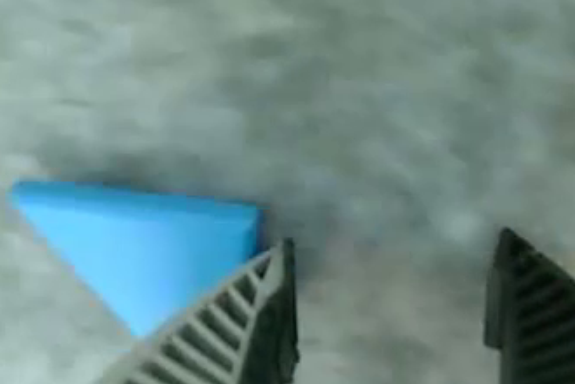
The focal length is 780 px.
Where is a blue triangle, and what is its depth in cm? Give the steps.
Location: (140, 240)
Edges: (126, 325), (142, 190)
Size in the image = sqrt((142 - 126)^2 + (325 - 190)^2) = 136 px
Physical size: about 2.1 cm
Depth = focal length * physical size / size in the image = 780 * 2.1 / 136 = 12.0 cm
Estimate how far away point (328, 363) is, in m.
0.129
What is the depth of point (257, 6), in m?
0.111
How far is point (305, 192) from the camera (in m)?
0.119
